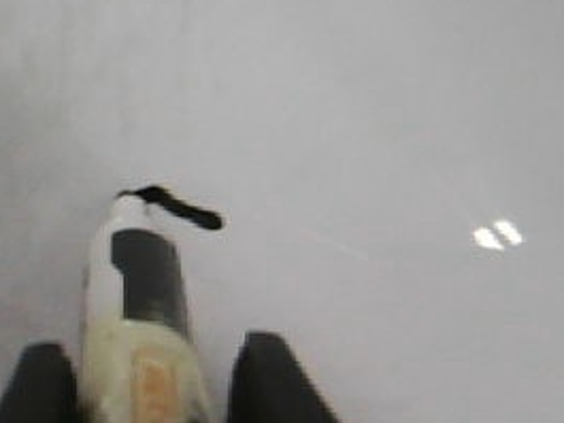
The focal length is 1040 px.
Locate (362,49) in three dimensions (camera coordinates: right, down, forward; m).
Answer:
(0.013, -0.027, 0.176)

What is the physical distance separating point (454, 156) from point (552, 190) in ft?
0.050

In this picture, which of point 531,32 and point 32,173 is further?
point 32,173

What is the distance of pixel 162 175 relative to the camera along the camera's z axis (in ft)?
0.613

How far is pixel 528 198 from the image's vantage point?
17.0 cm

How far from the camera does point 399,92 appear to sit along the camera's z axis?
0.175m

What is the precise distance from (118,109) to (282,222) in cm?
3.7

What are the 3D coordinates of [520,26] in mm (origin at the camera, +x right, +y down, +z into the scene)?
(37, -29, 169)

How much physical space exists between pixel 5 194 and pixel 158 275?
7.6 cm

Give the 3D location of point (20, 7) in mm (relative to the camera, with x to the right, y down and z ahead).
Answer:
(-50, -39, 193)

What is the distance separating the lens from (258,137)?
0.596 feet

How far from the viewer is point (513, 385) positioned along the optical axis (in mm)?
173

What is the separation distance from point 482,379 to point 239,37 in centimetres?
6.9

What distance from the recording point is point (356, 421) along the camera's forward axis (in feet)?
0.591

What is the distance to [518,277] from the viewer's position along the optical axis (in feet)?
0.563

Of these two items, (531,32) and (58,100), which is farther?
(58,100)

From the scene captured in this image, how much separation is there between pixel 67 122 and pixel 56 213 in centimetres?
1.7

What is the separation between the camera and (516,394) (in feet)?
0.567

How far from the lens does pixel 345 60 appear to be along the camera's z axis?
0.177m

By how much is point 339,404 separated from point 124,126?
0.201ft

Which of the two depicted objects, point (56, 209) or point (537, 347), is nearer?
point (537, 347)
